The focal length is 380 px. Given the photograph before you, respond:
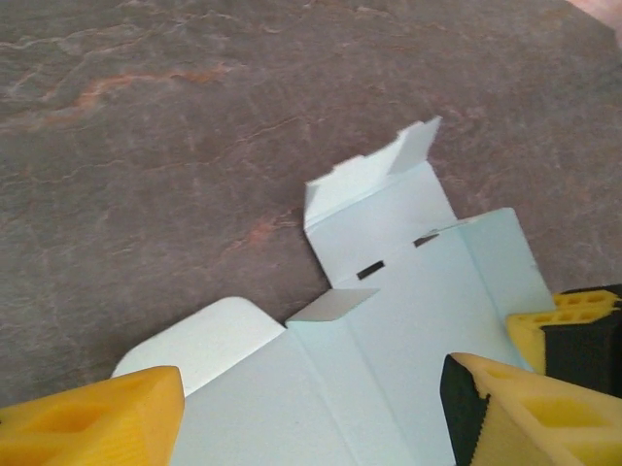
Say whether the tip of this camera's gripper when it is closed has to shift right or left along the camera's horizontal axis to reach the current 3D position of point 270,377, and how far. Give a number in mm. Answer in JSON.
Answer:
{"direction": "left", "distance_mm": 20}

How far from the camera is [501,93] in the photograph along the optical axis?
37.7cm

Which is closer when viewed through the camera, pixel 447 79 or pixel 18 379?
pixel 18 379

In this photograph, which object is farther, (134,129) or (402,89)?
(402,89)

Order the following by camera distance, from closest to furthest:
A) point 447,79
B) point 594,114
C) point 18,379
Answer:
point 18,379, point 447,79, point 594,114

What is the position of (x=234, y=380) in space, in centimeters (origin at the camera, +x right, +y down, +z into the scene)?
(-3.7, 7.5, 19.6)

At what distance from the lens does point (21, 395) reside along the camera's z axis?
6.25 inches

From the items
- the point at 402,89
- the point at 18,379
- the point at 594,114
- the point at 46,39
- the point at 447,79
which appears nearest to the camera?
the point at 18,379

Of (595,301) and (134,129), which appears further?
(595,301)

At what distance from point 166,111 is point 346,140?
121mm

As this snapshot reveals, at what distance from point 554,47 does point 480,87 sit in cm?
18.1

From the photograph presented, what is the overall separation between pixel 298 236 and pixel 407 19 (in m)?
0.229

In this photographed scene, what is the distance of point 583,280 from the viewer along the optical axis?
38.2 cm

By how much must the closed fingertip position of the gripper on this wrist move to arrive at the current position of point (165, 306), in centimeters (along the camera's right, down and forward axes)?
(-7.2, 0.2, 9.9)

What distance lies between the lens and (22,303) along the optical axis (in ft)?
0.541

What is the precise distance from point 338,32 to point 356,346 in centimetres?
22.8

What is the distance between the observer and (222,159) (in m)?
0.222

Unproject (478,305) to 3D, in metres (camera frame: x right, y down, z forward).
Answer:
(0.121, 0.050, 0.267)

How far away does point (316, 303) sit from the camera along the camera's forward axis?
0.735ft

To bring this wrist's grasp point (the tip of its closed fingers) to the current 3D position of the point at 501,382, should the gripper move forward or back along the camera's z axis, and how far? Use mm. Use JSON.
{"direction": "back", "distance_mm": 19}

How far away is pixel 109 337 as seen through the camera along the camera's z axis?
0.178m

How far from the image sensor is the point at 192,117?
0.718ft

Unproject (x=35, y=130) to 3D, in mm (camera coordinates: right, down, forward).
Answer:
(-129, -49, 180)

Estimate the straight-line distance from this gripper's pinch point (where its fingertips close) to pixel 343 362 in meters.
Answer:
0.138

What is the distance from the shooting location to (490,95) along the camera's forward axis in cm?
36.8

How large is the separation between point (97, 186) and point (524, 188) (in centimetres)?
35.9

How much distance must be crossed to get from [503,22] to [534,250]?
0.250 m
